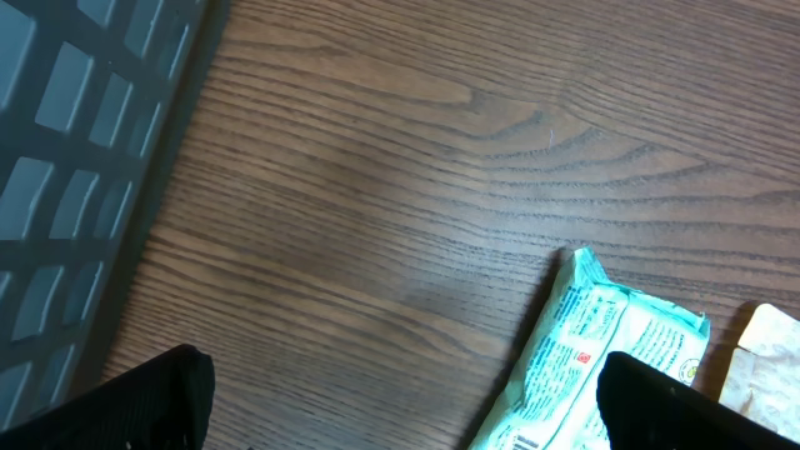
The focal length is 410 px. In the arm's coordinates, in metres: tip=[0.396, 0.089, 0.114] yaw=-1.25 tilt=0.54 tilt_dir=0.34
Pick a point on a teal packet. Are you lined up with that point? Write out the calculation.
Teal packet: at (601, 318)
Spot straight below the gripper: (402, 309)
Error right in the picture ≈ 0.091 m
Error up in the picture ≈ 0.000 m
Picture right, in the arm's axes = (cos(yaw), sin(yaw)) = (cos(-1.25), sin(-1.25)) = (0.315, -0.949)
Picture up, in the arm's axes = (-sin(yaw), cos(yaw)) = (0.949, 0.315)
Move = error right × picture right + error up × picture up = 0.091 × (0.315, -0.949) + 0.000 × (0.949, 0.315) = (0.029, -0.086) m
Target = tip + move = (0.396, 0.089) + (0.029, -0.086) = (0.425, 0.003) m
Length of the move = √(0.029² + (-0.086)²) = 0.091 m
Lined up (within 0.02 m)? 0.091 ≥ 0.02, so no
